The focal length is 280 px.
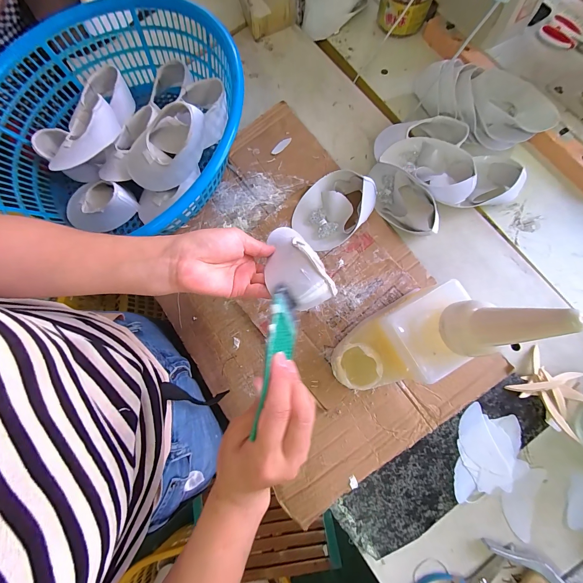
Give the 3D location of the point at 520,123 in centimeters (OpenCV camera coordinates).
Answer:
(42.2, -31.1, 51.0)

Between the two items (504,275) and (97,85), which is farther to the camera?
(97,85)

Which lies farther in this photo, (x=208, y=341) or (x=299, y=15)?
(x=299, y=15)

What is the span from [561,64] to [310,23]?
0.551m

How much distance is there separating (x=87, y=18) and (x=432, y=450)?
1018 millimetres

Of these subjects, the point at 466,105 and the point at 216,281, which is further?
the point at 466,105

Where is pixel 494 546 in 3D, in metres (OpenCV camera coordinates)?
(0.314, 0.395, 0.428)

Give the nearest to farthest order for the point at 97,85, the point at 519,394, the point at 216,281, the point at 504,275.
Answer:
1. the point at 216,281
2. the point at 519,394
3. the point at 504,275
4. the point at 97,85

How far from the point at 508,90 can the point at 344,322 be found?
0.547 metres

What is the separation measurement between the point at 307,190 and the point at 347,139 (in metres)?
0.180

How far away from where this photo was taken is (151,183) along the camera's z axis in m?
0.510

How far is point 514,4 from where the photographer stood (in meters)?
0.530

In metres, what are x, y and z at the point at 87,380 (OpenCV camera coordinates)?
(-0.201, 0.087, 0.272)

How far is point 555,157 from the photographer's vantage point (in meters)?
0.543

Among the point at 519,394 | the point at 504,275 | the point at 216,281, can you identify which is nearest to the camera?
the point at 216,281

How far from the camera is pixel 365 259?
1.637 feet

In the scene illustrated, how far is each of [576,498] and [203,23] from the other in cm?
100.9

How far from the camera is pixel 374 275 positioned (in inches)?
19.38

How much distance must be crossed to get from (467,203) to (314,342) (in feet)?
1.255

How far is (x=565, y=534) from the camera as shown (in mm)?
432

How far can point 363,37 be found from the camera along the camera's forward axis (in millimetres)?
642

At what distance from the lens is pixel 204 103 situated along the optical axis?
1.754 ft

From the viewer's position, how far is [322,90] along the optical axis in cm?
61.0
